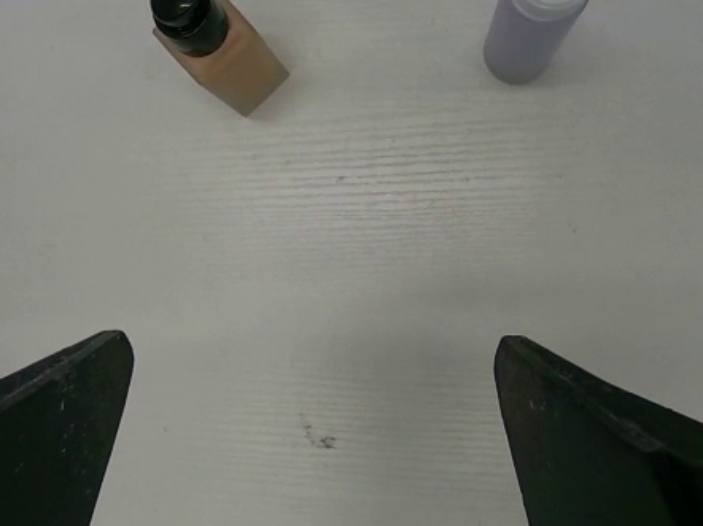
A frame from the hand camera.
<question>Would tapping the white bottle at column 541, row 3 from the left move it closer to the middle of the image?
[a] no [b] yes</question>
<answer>[a]</answer>
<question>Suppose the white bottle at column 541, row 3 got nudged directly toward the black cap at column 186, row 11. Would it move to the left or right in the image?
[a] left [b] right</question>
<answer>[a]</answer>
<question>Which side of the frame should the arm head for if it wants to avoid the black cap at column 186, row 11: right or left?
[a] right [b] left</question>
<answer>[a]</answer>
